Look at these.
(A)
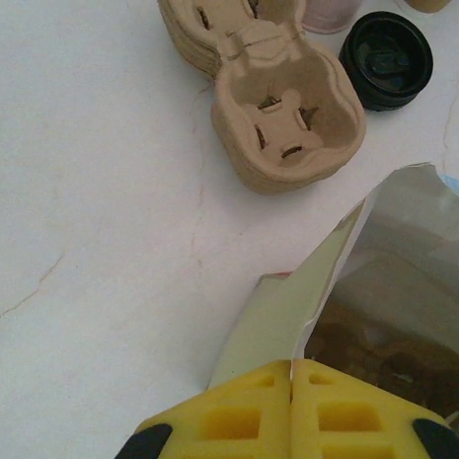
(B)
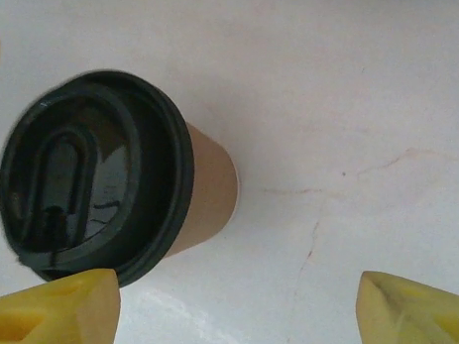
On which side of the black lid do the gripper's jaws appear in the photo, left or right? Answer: Right.
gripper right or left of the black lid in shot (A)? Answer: Left.
